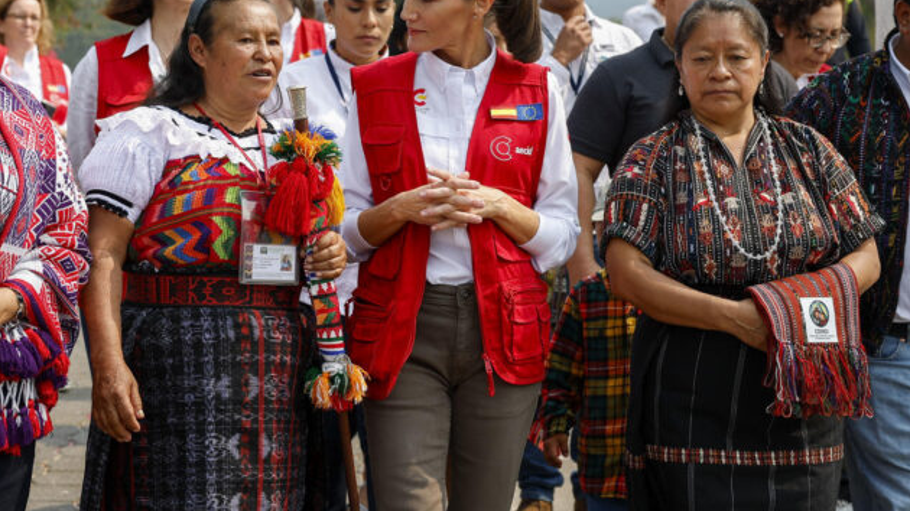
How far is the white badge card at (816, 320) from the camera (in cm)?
332.4
